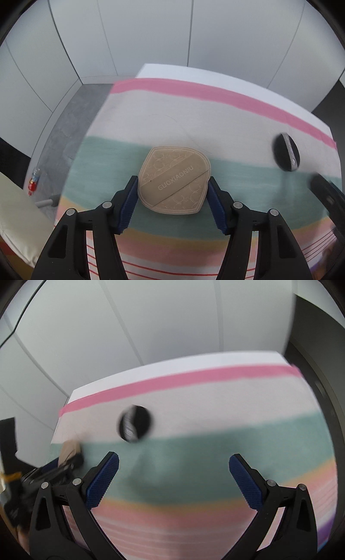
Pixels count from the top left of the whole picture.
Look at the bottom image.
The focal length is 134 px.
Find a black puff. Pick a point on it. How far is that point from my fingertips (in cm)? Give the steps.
Where the fingertips would meet: pixel (174, 452), depth ≈ 12.9 cm
Black puff: pixel (135, 423), depth ≈ 17.4 cm
Ahead = object depth − fingertip depth = 17.4 − 12.9 = 4.5 cm
Right of the fingertips ≈ -5.1 cm
Down from the fingertips ≈ -2.6 cm
Distance = √(ahead² + right² + down²) = √(4.5² + (-5.1)² + (-2.6)²) = 7.3 cm
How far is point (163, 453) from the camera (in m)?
0.161
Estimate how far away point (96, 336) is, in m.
0.558
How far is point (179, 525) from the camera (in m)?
0.112
